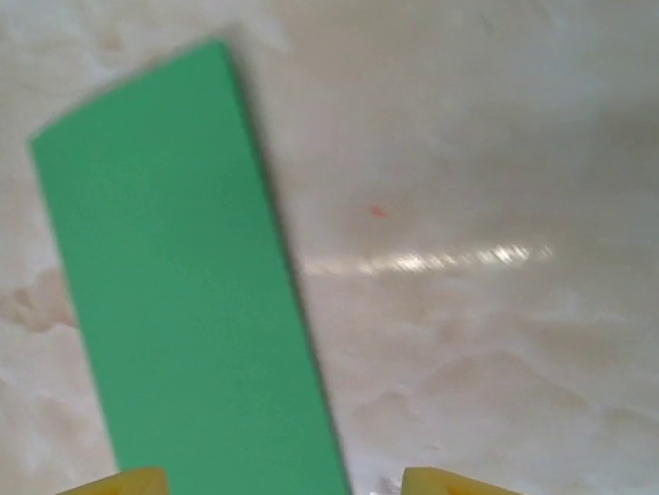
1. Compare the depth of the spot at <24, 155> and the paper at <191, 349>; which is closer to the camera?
The paper at <191, 349> is nearer.
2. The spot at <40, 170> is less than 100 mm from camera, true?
Nope
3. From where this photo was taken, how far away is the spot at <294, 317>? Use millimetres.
It's about 181 mm away.
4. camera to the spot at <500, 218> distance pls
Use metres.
Roughly 0.156 m.
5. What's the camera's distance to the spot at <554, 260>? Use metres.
The camera is 0.151 m from the spot at <554, 260>.
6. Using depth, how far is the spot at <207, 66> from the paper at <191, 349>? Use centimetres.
Approximately 10.0 cm.
